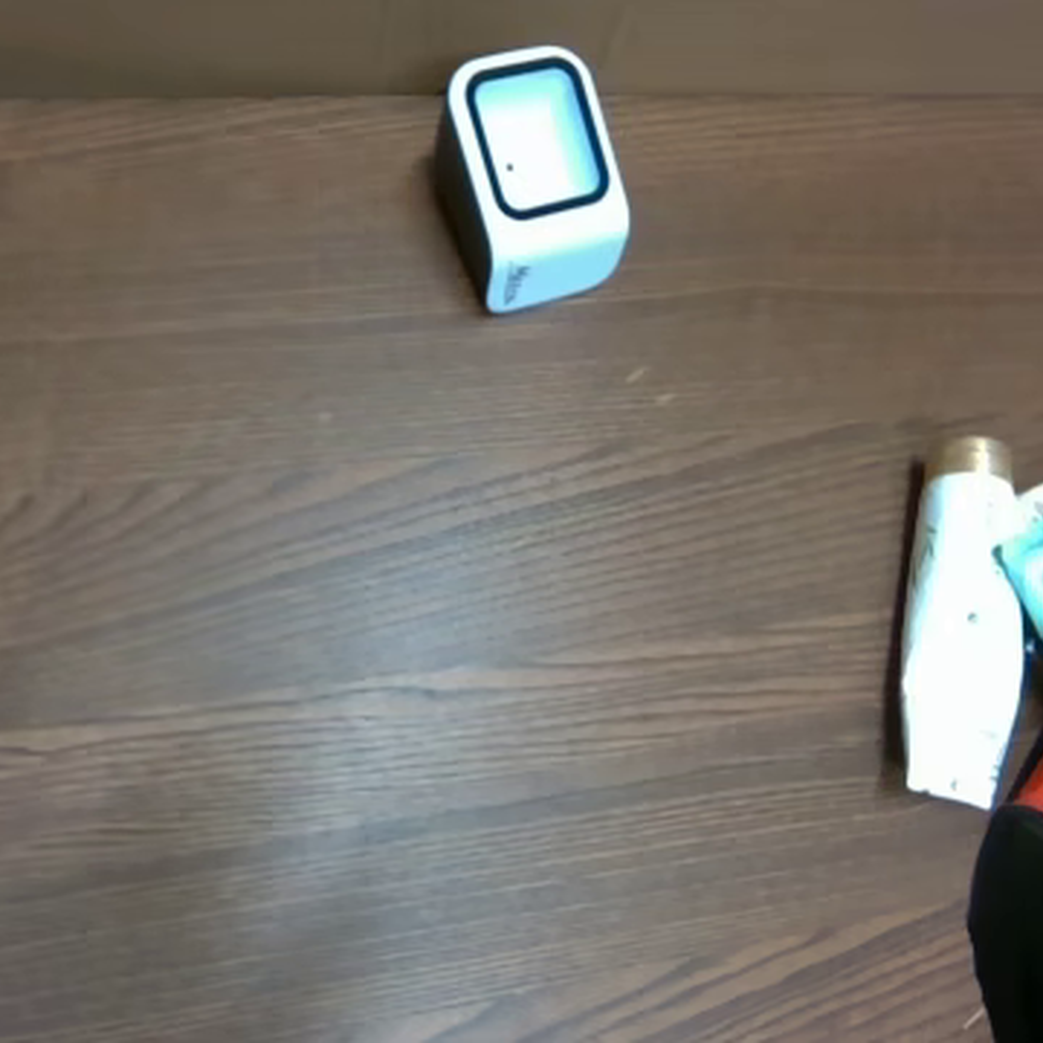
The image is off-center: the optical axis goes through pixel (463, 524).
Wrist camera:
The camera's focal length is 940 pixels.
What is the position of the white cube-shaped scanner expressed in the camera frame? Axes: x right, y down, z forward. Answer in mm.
(35, -199, 526)
